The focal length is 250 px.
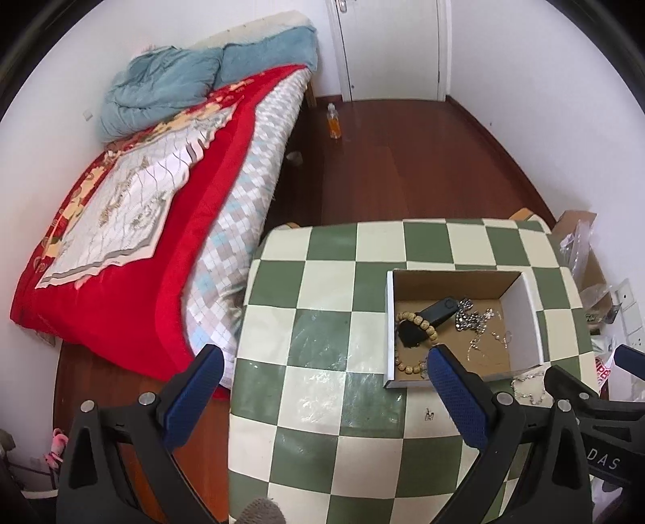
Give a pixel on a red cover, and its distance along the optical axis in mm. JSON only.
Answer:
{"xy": [173, 258], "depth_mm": 355}

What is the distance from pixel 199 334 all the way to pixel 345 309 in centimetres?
21.7

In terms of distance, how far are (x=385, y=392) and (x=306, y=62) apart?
1809mm

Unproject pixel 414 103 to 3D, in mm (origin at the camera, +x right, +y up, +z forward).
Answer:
(763, 1447, 1633)

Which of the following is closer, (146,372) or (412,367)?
(412,367)

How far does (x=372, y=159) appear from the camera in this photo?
121.6 cm

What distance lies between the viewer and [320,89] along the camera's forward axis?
1.687m

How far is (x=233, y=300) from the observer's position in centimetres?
38.3

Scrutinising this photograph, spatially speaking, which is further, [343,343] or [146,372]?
[146,372]

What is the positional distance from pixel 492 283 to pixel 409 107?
6.409 ft

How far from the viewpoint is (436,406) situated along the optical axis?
24.0 cm

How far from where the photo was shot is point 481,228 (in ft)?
1.176

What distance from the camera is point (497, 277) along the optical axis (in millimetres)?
249

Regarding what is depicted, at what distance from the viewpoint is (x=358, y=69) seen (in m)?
1.495

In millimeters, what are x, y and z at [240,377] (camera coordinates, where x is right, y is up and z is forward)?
(-111, -138, 295)

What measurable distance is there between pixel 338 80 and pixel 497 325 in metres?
2.154

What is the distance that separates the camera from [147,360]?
37.8 centimetres

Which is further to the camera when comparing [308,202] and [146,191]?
[308,202]
